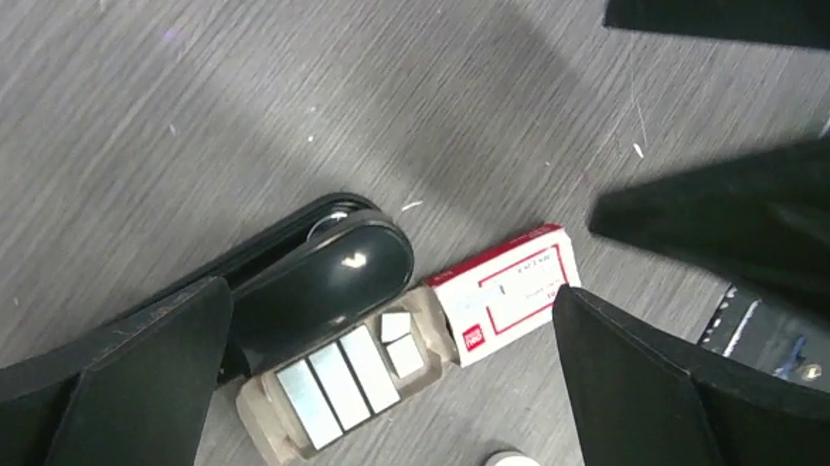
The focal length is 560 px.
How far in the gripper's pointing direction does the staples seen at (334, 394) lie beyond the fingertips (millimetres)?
8 mm
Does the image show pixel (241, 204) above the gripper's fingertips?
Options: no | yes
yes
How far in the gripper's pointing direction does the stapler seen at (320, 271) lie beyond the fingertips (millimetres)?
12 mm
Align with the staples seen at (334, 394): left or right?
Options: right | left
left
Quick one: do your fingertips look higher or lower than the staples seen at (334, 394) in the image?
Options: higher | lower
higher
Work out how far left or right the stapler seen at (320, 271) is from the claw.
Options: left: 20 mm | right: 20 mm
left: 20 mm
